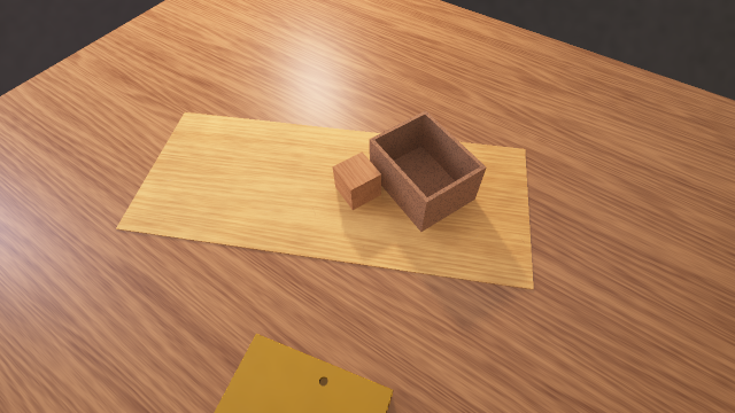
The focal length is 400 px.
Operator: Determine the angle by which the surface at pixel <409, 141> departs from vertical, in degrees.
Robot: 0
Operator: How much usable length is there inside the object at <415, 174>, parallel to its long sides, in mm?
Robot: 103
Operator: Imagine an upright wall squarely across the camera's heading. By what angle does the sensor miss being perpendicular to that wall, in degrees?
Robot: 34
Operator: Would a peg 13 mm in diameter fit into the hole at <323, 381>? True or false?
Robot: false
